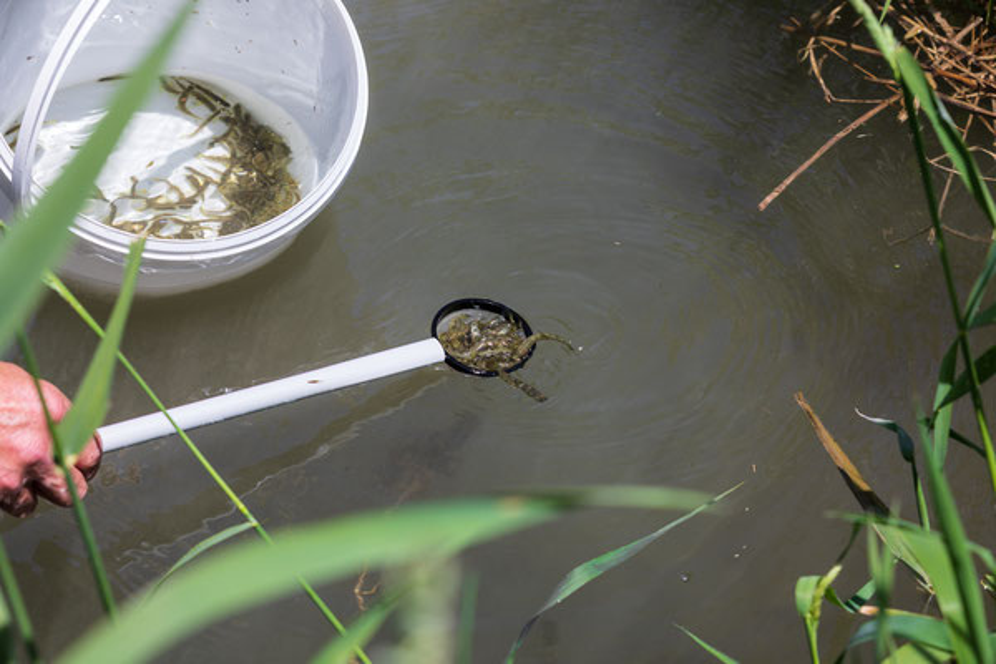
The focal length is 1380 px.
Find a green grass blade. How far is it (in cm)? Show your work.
Location: (191, 447)
Endpoints: (48, 271), (367, 663)
Span in pixels = sqrt((367 - 48)^2 + (663 - 271)^2) = 505 px
True span: about 24.5 cm
Distance from the camera = focal length * true span / span in pixels = 1380 * 24.5 / 505 = 67.0 cm
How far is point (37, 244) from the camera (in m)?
0.42
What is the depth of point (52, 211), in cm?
41.9
